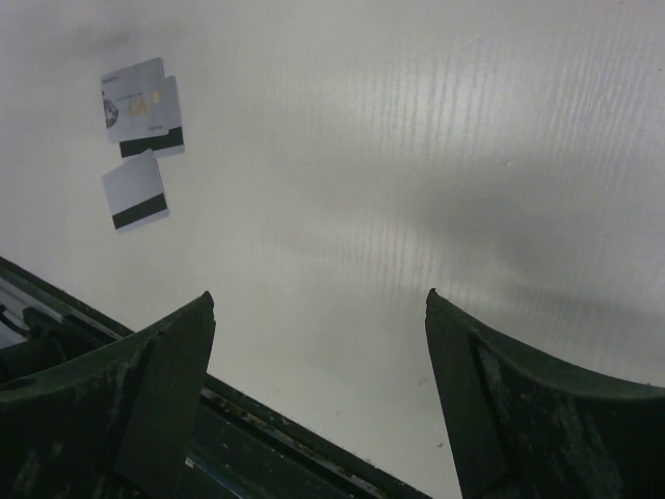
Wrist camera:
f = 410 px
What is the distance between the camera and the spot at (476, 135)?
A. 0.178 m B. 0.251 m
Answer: A
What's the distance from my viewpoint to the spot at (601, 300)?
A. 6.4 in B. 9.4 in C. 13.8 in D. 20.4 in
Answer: A
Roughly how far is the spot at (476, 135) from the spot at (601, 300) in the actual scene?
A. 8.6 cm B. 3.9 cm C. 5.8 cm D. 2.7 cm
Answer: A
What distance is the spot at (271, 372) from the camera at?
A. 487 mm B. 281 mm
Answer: B
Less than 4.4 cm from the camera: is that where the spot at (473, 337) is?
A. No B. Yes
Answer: A
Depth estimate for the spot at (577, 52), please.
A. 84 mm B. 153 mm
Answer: B
